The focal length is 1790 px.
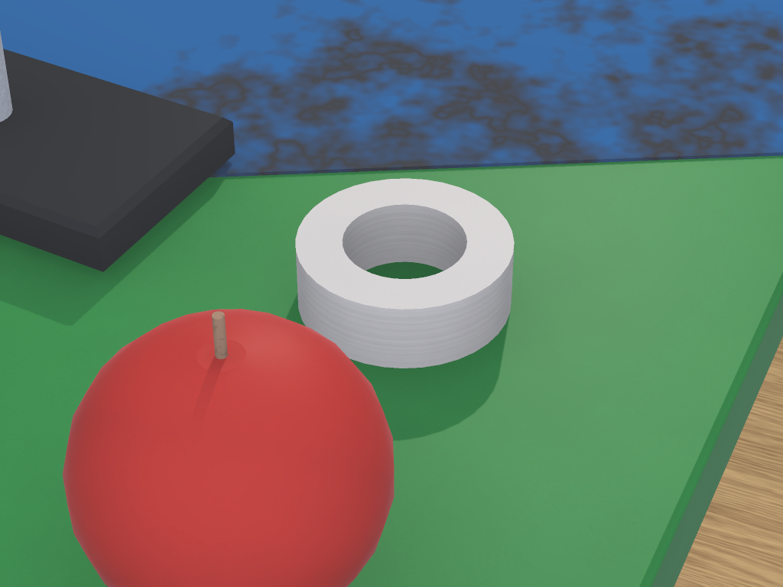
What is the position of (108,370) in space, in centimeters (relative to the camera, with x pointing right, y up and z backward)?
(-5.8, -1.6, -36.4)

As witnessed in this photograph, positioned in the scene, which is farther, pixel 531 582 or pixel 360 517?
pixel 531 582

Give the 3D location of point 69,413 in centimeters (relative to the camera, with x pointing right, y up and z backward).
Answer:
(-7.8, -2.9, -43.5)

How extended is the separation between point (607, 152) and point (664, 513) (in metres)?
0.146

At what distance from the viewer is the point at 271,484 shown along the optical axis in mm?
342

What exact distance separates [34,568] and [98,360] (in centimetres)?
7.1

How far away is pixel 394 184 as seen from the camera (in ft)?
1.568

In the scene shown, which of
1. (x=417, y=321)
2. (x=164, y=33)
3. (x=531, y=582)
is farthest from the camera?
(x=164, y=33)

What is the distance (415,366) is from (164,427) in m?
0.115

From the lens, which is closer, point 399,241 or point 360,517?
point 360,517

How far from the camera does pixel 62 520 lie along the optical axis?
407 millimetres

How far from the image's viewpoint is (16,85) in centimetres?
52.3

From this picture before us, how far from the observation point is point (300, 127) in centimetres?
53.3

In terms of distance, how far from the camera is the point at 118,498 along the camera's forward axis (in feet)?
1.135

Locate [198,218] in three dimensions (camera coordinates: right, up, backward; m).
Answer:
(-0.054, 0.021, -0.499)

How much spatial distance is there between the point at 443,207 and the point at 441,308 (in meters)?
0.041

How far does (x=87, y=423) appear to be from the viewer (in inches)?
14.02

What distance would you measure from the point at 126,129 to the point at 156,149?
0.045ft

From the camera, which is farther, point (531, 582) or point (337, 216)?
point (337, 216)

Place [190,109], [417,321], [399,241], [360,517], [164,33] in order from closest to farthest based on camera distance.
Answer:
[360,517], [417,321], [399,241], [190,109], [164,33]

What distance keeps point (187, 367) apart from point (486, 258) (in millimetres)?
121

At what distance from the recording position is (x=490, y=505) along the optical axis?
1.346 feet

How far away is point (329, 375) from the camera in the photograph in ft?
1.175
